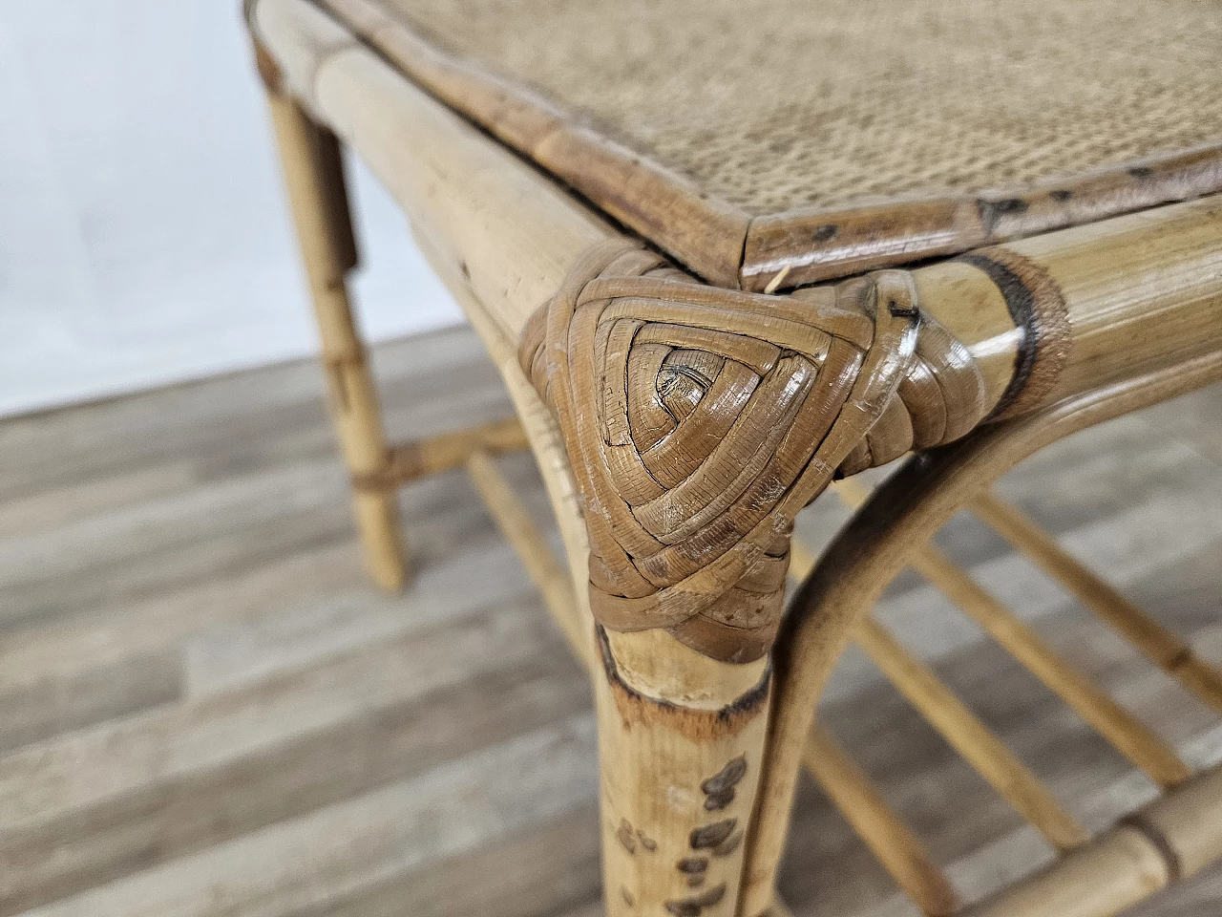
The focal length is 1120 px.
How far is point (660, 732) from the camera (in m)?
0.38
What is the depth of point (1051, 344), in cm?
35.0
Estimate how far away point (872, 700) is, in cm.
85.0
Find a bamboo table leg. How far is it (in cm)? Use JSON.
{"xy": [341, 329], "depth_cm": 80.5}
